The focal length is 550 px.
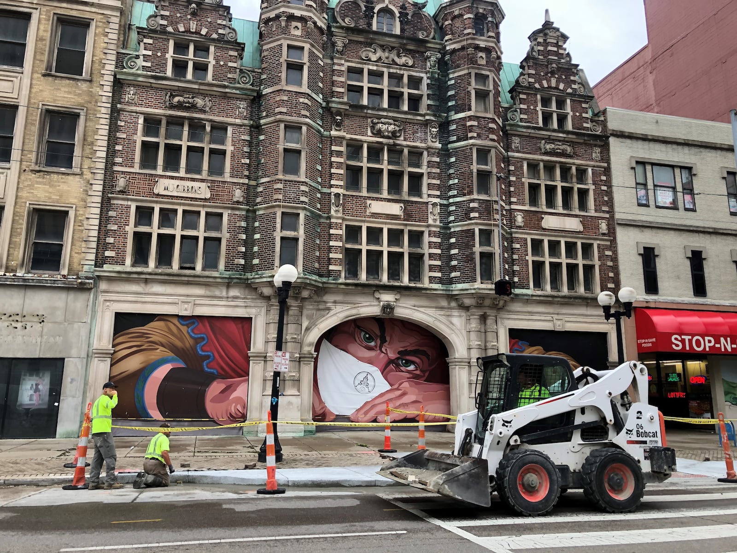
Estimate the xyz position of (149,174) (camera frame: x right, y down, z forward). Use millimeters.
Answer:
(-7742, -3590, 19578)

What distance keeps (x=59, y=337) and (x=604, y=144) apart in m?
22.7

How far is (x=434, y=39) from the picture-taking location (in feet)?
76.6

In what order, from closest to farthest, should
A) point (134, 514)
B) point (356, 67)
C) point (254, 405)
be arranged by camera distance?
point (134, 514)
point (254, 405)
point (356, 67)

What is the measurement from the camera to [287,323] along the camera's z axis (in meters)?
19.2

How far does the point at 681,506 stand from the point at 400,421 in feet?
42.2

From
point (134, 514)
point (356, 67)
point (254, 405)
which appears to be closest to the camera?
point (134, 514)

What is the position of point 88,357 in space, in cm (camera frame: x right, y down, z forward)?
(-907, 262, 1795)

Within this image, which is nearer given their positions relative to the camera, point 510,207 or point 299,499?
point 299,499

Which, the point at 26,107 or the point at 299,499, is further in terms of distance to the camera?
the point at 26,107

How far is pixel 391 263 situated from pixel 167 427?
1257 centimetres

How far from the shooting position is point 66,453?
13945 millimetres

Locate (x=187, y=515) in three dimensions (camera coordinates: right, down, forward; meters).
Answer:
(-2.47, 3.25, 7.54)

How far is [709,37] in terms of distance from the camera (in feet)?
98.2

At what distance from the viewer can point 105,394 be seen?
10289 mm

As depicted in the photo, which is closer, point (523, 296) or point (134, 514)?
point (134, 514)

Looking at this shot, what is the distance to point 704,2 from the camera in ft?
99.5

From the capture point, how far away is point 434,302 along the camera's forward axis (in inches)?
830

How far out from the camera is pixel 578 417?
8.51 m

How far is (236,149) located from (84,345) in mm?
8551

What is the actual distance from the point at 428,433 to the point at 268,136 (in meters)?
12.4

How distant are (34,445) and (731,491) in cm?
1687

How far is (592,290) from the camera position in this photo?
23.0 meters
